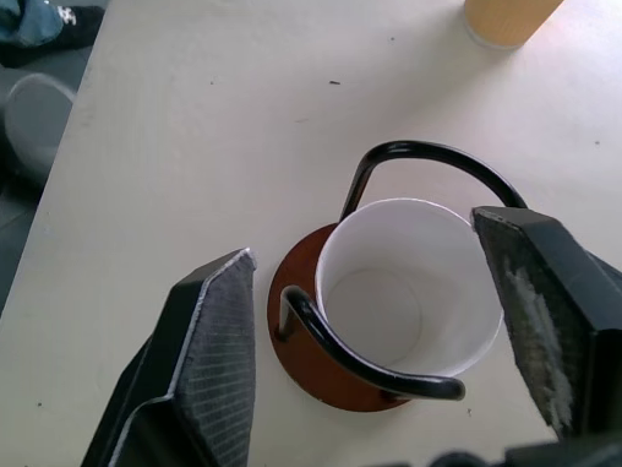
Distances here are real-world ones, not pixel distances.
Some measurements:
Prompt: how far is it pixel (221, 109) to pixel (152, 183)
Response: Somewhere around 0.065 metres.

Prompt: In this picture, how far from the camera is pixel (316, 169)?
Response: The camera is 0.302 metres from pixel (316, 169).

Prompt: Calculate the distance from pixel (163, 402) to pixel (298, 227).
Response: Close to 0.225 metres.

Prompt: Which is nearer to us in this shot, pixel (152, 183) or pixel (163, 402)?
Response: That's pixel (163, 402).

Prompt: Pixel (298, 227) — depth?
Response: It's about 0.286 metres away.

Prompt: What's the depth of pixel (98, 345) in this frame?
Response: 0.250 metres, roughly.

